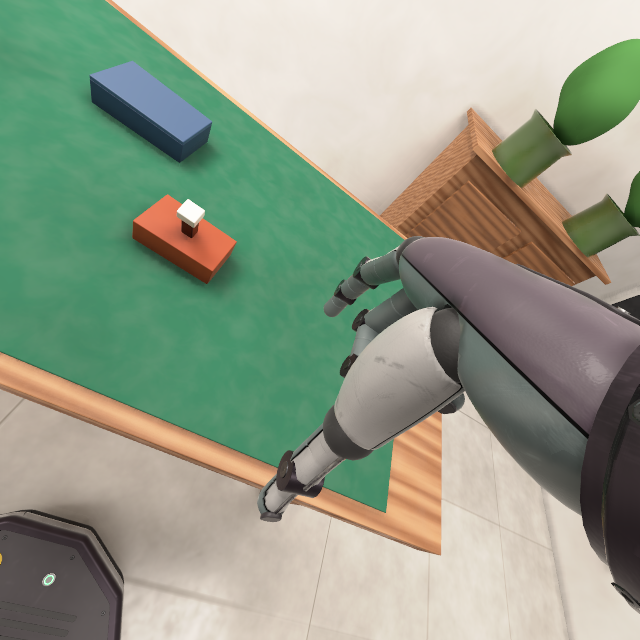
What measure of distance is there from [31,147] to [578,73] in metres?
1.815

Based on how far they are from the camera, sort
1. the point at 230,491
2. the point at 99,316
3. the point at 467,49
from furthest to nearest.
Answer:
the point at 467,49 → the point at 230,491 → the point at 99,316

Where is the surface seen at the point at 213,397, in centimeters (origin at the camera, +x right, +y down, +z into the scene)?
(-16.6, 12.1, 44.4)

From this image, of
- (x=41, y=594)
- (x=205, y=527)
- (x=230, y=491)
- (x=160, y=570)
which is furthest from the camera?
(x=230, y=491)

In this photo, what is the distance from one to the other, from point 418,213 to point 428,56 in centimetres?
83.9

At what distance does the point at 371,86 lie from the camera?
1756 millimetres

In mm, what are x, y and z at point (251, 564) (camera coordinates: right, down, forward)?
(-245, 875, 1019)

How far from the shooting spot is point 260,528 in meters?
1.080

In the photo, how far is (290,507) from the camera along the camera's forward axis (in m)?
1.165

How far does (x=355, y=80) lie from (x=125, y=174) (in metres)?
1.816

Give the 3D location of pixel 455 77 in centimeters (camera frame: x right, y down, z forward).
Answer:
(77.4, -138.6, 162.7)

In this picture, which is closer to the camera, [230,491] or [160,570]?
[160,570]

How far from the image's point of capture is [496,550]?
164.1 cm

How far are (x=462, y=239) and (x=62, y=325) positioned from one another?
1858 mm

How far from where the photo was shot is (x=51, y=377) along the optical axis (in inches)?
14.10

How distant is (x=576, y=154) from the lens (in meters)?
1.747

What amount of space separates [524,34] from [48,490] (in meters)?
2.743

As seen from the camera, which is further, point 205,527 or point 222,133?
point 205,527

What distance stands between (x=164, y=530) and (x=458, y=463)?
1.624m

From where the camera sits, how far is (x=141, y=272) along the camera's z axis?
0.467 m

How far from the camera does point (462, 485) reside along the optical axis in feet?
5.628

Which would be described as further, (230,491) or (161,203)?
(230,491)

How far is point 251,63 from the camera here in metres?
1.826
